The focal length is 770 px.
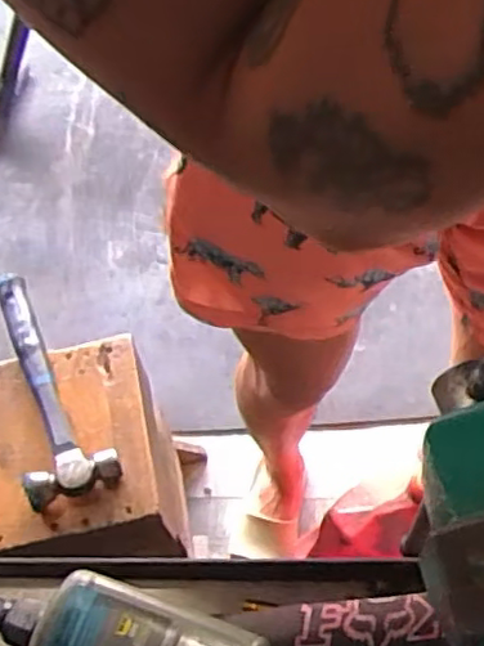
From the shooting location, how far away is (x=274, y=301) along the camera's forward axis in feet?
2.102

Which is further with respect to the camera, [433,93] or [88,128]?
[88,128]

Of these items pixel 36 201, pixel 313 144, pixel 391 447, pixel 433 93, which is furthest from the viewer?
pixel 36 201

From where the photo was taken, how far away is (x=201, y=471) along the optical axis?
4.334 feet

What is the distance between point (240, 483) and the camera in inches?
53.15

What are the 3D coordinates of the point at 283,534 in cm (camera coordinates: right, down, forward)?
(6.7, 33.9, 120.5)

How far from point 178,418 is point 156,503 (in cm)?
44.1

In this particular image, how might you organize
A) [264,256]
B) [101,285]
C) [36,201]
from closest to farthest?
[264,256]
[101,285]
[36,201]

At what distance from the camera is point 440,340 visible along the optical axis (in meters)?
1.464

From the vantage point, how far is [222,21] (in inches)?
7.92

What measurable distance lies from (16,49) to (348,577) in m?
1.960

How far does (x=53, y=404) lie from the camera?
37.38 inches

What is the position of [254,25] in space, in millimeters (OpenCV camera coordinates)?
(3, -74, 199)

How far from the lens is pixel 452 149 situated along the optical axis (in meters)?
0.171

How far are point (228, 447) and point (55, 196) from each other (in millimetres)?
791

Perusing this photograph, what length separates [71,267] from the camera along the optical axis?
5.418 feet

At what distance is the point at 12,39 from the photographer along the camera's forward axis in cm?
203.8

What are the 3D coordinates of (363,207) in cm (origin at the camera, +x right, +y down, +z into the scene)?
(3.4, -3.2, 21.5)

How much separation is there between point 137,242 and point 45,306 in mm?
257

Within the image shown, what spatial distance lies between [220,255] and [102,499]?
1.298 feet

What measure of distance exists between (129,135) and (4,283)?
917mm

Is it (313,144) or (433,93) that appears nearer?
(433,93)

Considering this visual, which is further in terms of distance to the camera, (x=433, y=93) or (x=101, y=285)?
(x=101, y=285)
